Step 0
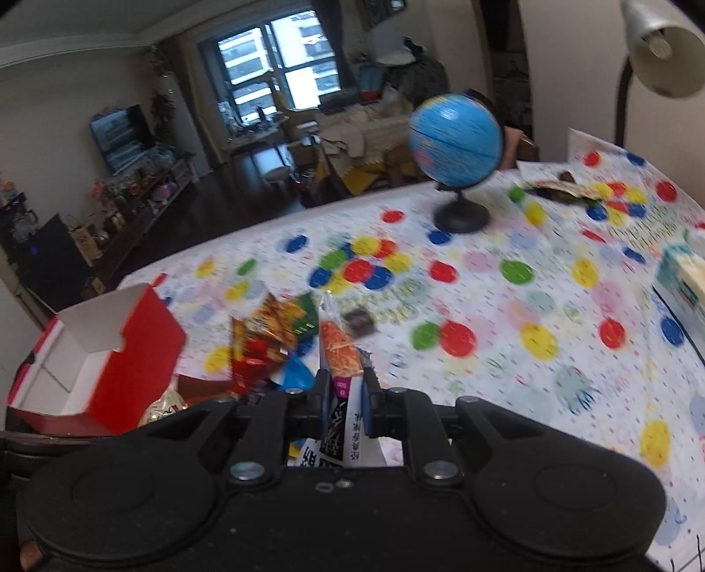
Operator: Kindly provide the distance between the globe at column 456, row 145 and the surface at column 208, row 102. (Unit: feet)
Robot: approx. 16.2 ft
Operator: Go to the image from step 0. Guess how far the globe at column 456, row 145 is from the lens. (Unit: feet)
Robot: approx. 1.2 ft
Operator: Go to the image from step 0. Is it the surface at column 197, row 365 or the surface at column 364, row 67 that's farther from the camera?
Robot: the surface at column 364, row 67
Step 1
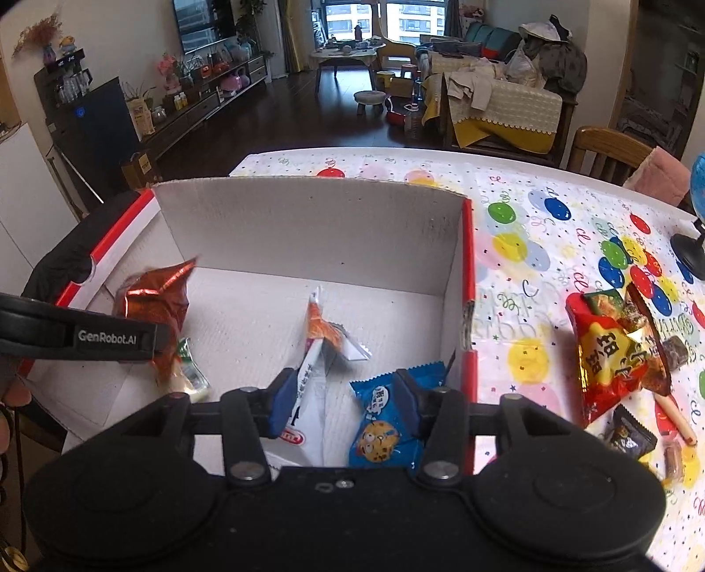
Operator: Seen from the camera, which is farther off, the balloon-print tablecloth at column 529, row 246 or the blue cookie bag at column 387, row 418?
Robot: the balloon-print tablecloth
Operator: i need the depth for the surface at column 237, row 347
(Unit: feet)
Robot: approx. 0.9 ft
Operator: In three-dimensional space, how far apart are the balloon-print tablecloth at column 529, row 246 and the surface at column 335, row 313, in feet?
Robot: approx. 0.8 ft
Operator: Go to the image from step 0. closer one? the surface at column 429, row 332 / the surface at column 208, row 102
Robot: the surface at column 429, row 332
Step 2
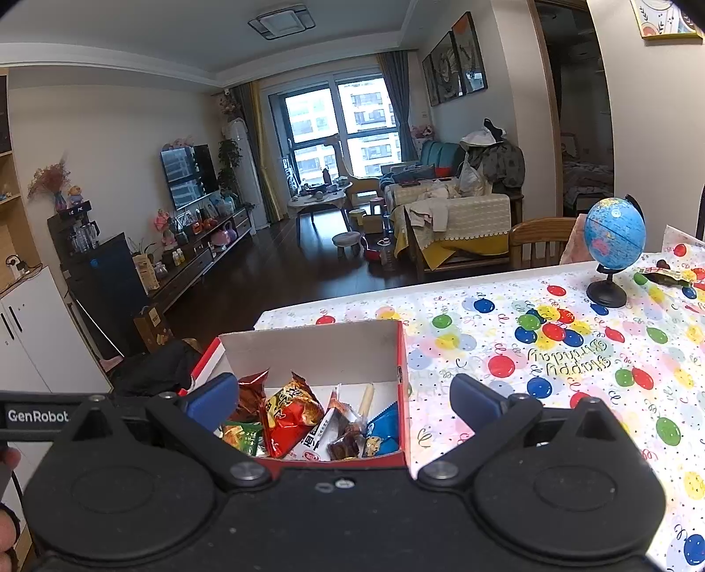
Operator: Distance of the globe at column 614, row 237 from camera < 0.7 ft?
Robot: no
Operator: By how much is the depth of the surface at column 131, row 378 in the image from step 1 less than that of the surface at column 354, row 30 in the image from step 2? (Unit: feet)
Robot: 9.3 ft
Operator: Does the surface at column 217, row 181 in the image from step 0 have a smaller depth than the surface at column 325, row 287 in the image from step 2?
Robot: no
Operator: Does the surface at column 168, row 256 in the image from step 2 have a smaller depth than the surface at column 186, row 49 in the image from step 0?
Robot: yes
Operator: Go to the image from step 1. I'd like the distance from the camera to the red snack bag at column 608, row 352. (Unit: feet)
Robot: approx. 0.6 ft
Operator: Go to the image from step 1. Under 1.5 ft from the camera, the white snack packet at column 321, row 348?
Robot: yes
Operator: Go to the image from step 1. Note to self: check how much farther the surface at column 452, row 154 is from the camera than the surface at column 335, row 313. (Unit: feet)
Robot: approx. 0.6 ft
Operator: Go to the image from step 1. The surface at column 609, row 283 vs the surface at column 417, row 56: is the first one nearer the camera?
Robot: yes
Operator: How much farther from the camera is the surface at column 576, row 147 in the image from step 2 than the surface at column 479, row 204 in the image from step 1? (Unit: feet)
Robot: 10.8 ft
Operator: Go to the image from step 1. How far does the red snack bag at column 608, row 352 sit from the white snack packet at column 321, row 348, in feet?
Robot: approx. 0.7 ft
